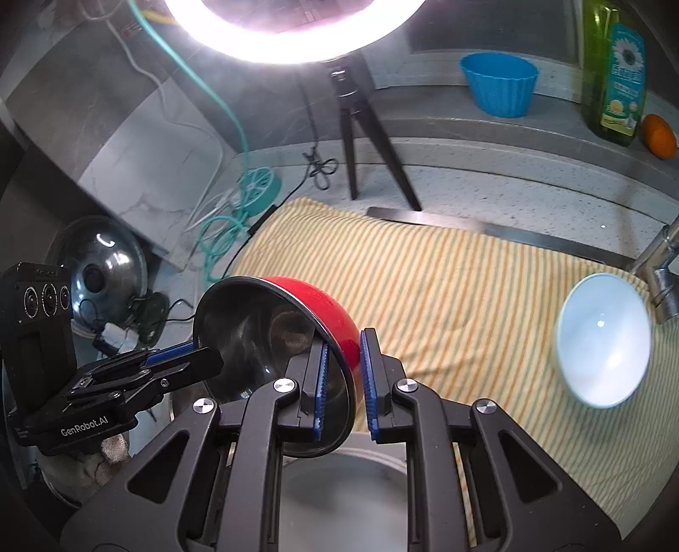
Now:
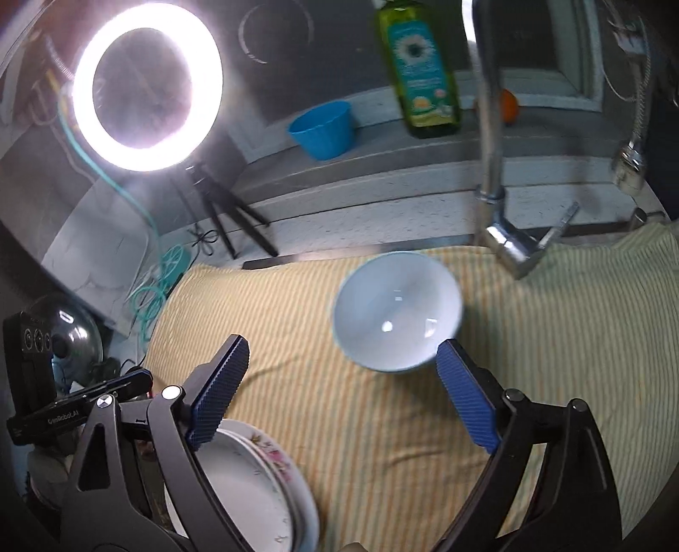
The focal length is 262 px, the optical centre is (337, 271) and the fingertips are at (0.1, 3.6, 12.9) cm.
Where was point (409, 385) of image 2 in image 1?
[574, 409]
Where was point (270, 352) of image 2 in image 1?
[434, 346]
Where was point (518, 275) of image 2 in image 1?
[661, 321]
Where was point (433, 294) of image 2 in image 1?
[625, 330]
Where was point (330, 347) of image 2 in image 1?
[512, 355]
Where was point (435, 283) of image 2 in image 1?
[631, 320]
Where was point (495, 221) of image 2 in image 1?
[663, 265]
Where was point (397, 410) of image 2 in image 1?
[560, 433]
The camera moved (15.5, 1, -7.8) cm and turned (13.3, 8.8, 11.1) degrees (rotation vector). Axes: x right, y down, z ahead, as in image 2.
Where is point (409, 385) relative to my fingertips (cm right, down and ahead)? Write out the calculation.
In image 1: (574, 409)
Lens distortion: too large to triangulate
Depth by eye ≈ 22.2 cm
Right of the camera ≈ 6.7 cm
Down from the camera ≈ 10.7 cm
Offset = (right, down, depth) - fingertips = (6.7, 10.7, 22.2) - (0.1, 3.6, 12.9) = (6.6, 7.1, 9.3) cm
Would closing now pinch that exact spot? no
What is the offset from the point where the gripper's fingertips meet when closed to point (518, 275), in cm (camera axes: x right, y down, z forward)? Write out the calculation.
In image 1: (661, 321)
Lens distortion: too large to triangulate
Depth by eye ≈ 22.2 cm
Right of the camera ≈ 18.6 cm
Down from the camera ≈ 0.4 cm
Offset = (right, down, depth) - fingertips = (18.6, 0.4, 22.2) - (0.1, 3.6, 12.9) = (18.5, -3.2, 9.3) cm
Would closing now pinch that exact spot? no
